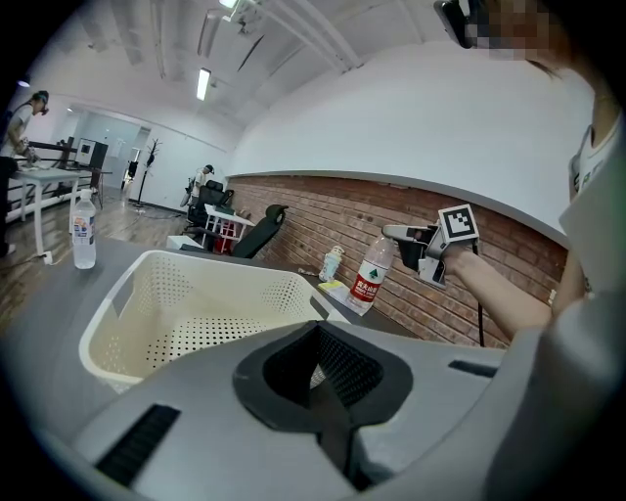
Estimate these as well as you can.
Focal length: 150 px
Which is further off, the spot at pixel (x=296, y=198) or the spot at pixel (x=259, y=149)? The farther one is the spot at pixel (x=259, y=149).
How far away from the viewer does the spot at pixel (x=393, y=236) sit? Looks like 0.298 m.
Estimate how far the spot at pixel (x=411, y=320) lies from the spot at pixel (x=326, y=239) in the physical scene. Around 0.723 m.
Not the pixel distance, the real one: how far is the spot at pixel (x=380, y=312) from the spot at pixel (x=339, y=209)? They're about 0.699 m apart.
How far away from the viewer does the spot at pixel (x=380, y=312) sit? Close to 0.710 m.
